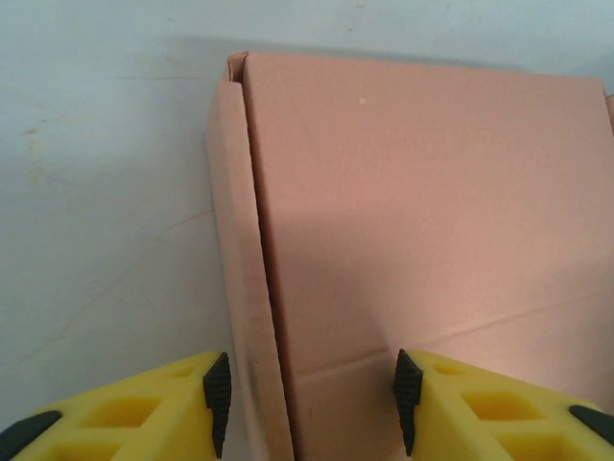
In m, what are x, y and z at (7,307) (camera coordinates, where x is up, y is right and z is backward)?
(-0.021, -0.079, -0.098)

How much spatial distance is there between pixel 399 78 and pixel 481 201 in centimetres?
4.8

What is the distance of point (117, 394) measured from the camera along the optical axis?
70 mm

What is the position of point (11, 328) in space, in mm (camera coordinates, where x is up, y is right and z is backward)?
(-26, -78, -98)

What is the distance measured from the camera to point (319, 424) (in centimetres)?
9.7

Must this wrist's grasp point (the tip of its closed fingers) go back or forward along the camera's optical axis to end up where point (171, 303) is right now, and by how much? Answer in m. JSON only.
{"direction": "forward", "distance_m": 0.020}

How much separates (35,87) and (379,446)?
0.136m

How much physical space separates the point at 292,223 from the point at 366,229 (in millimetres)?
22

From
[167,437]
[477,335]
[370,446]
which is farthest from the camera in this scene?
[477,335]

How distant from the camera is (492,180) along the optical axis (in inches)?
5.00

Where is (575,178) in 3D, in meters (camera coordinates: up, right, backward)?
(0.020, 0.101, -0.142)

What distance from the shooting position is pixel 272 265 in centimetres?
9.9

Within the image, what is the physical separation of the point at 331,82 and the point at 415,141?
32 millimetres

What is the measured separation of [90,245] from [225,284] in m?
0.040

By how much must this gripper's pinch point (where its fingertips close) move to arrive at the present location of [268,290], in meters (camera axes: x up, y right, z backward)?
(0.019, -0.012, -0.006)

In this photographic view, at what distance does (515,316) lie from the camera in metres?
0.124

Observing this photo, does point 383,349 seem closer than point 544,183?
Yes

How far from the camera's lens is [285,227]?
0.327 feet

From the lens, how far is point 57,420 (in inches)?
2.41

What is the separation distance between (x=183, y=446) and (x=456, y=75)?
131 mm

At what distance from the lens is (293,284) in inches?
3.89

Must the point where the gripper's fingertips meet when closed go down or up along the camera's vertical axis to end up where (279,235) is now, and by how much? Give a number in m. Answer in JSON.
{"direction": "up", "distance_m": 0.033}

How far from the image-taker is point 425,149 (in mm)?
119

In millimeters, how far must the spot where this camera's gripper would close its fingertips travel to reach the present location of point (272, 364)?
10

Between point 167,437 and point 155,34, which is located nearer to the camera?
point 167,437

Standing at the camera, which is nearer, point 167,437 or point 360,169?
point 167,437

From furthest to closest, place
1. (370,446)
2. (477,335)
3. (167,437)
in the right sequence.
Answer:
(477,335) > (370,446) > (167,437)
